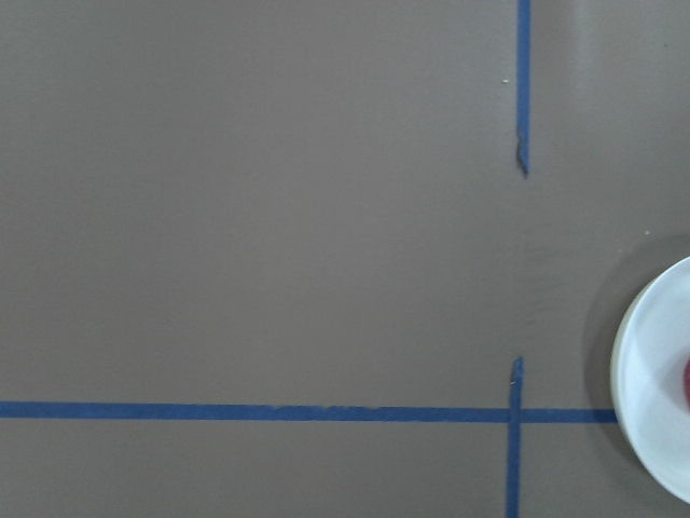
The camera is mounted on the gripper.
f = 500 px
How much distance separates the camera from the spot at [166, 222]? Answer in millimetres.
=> 322 mm from the camera.
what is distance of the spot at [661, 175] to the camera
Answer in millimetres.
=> That's 377 mm.
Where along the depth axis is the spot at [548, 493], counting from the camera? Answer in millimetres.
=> About 348 mm from the camera.
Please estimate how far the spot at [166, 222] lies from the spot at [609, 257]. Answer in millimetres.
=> 312 mm
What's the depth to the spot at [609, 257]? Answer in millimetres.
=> It's roughly 366 mm from the lens.
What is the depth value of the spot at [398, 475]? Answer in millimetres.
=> Approximately 335 mm.
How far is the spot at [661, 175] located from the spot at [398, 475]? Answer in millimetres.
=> They're about 294 mm apart.
